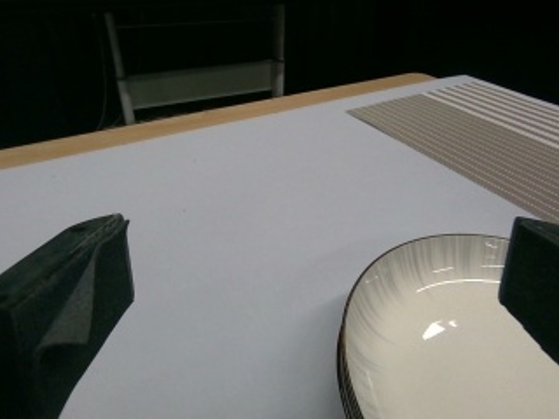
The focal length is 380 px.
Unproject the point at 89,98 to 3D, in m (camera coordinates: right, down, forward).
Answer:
(-0.828, -0.484, 1.645)

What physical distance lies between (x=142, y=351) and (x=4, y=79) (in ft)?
5.251

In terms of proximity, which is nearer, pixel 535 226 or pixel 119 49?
pixel 535 226

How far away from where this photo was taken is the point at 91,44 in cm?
154.6

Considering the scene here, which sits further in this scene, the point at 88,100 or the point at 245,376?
the point at 88,100

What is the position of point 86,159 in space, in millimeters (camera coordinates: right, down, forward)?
(-207, -53, 404)

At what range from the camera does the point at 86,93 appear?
5.299 ft

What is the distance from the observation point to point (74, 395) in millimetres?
197

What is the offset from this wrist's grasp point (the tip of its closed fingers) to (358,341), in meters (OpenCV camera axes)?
(0.033, 0.062, 0.087)

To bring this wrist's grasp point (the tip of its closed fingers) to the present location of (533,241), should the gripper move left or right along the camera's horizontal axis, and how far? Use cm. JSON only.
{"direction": "right", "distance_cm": 4.5}

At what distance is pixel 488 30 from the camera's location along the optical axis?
1031 millimetres

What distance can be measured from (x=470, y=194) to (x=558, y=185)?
0.320 ft

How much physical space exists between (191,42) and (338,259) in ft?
5.427

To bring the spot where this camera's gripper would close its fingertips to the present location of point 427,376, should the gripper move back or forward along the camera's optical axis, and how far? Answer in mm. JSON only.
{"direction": "forward", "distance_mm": 91}

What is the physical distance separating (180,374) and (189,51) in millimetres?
1724

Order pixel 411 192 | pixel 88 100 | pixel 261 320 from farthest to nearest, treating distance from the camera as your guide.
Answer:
pixel 88 100 > pixel 411 192 > pixel 261 320

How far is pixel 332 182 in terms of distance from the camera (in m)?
0.377

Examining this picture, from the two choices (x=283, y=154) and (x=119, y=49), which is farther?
(x=119, y=49)

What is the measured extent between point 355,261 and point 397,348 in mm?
84

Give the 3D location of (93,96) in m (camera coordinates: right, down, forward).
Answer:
(-0.825, -0.499, 1.670)

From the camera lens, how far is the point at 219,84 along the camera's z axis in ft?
5.903

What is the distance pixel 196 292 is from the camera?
0.258m

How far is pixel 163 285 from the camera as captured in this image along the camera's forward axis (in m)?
0.263

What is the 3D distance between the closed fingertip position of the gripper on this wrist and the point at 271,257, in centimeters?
17.8

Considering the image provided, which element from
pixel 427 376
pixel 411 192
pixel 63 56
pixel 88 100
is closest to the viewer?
pixel 427 376

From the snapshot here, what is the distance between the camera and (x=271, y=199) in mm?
351

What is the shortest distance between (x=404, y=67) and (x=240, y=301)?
1.356 m
